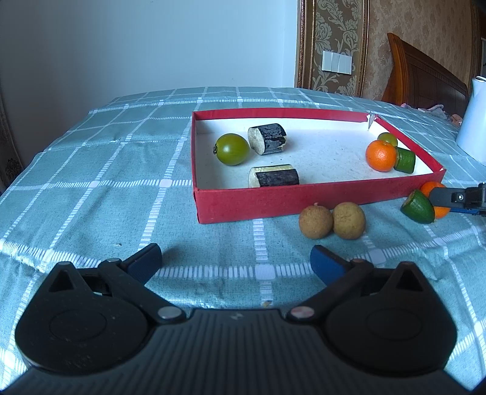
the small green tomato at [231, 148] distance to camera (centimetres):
22.0
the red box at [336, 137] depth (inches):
12.2
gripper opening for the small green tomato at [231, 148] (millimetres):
34
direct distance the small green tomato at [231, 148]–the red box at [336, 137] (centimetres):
18.3
